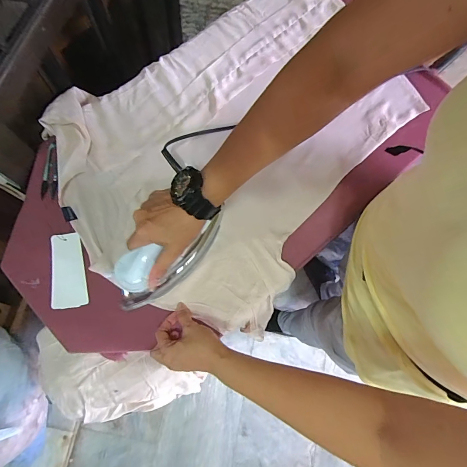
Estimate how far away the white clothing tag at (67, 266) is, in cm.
51.8
